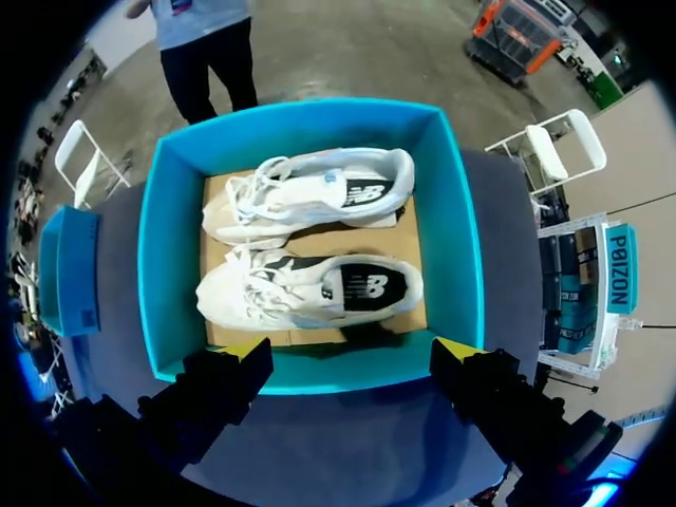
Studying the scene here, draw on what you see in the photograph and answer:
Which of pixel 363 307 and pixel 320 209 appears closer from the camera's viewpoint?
pixel 320 209

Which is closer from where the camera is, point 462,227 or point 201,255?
point 462,227

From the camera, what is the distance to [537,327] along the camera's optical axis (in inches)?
14.03

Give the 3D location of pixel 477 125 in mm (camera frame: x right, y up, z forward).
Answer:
(994, 1070, 1321)

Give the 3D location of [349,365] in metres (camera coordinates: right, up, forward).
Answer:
(-0.004, -0.115, 0.221)

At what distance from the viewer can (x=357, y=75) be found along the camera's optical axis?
1.252m

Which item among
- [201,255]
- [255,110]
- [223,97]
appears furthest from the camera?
[223,97]

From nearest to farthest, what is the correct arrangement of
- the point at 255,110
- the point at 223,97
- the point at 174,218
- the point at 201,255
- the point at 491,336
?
the point at 255,110, the point at 174,218, the point at 201,255, the point at 491,336, the point at 223,97

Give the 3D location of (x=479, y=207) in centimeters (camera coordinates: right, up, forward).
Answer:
(23.6, 9.8, 36.1)

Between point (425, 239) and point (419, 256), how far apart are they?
31 millimetres

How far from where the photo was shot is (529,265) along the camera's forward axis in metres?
0.364

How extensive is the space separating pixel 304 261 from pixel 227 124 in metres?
0.195

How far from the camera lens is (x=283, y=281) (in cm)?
22.0

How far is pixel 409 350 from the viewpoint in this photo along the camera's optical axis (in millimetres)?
248

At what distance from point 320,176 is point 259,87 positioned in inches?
63.93

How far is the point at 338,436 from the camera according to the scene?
0.298 meters

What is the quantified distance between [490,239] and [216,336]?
0.506 metres

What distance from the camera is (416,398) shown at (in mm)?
318

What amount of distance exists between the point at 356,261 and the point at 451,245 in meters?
0.114

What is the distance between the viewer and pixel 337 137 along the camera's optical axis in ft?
0.886

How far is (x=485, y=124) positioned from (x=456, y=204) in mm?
1813

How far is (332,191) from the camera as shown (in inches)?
9.75

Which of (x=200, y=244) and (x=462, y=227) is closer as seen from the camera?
(x=462, y=227)
